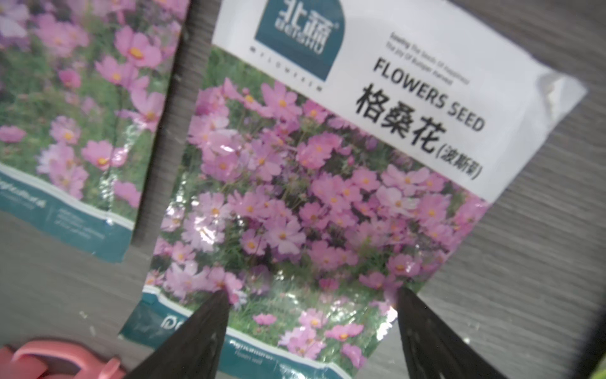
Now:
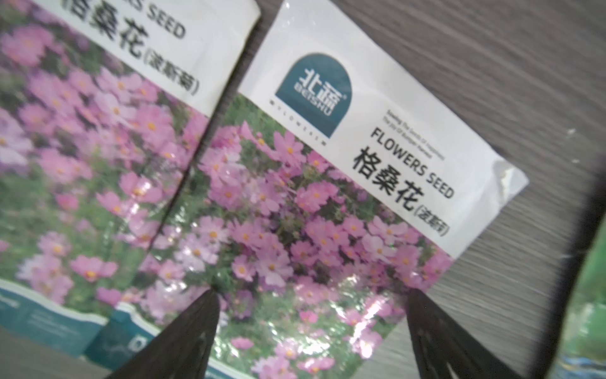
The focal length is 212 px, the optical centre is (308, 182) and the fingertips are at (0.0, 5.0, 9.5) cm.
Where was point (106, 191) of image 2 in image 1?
[104, 57]
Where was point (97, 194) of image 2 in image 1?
[96, 63]
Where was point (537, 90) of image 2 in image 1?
out of view
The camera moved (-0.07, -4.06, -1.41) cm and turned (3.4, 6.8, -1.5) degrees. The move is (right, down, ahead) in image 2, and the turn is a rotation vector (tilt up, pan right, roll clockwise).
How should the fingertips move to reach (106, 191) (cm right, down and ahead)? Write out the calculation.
In image 1: (104, 57)
Lens distortion: small
Corrected for the turn = (104, 57) rotated by (-3.4, -6.8, 1.5) degrees = (62, 52)
Parallax in y = 52 - 191 = -139 px
Pixels from centre = 52 - 182 = -130 px
Depth = (focal length * move down - pixels from centre * move ahead) / parallax = (212 * (-4.06) - (-130) * (-1.41)) / (-139) = (-860.72 - 183.3) / (-139) = -1044.02 / (-139) = 7.5 cm
Right of the camera = (x - centre x) * depth / focal length = (106 - 308) * 7.5 / 212 = -7.1 cm
Down from the camera = (y - centre y) * depth / focal length = (191 - 182) * 7.5 / 212 = 0.3 cm
From the fingertips = (right, down, depth) - fingertips = (-7.1, 0.3, 7.5) - (0.0, 5.0, 9.5) = (-7.1, -4.7, -2.0) cm
Would closing now pinch that exact spot? no
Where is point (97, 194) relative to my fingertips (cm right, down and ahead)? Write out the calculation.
In image 1: (96, 63)
Lens distortion: small
Corrected for the turn = (96, 63) rotated by (-3.4, -6.8, 1.5) degrees = (51, 58)
Parallax in y = 58 - 194 = -136 px
Pixels from centre = 58 - 182 = -124 px
Depth = (focal length * move down - pixels from centre * move ahead) / parallax = (212 * (-4.06) - (-124) * (-1.41)) / (-136) = (-860.72 - 174.84) / (-136) = -1035.56 / (-136) = 7.6 cm
Right of the camera = (x - centre x) * depth / focal length = (97 - 308) * 7.6 / 212 = -7.6 cm
Down from the camera = (y - centre y) * depth / focal length = (194 - 182) * 7.6 / 212 = 0.4 cm
From the fingertips = (right, down, depth) - fingertips = (-7.6, 0.4, 7.6) - (0.0, 5.0, 9.5) = (-7.6, -4.6, -1.9) cm
Would closing now pinch that exact spot? no
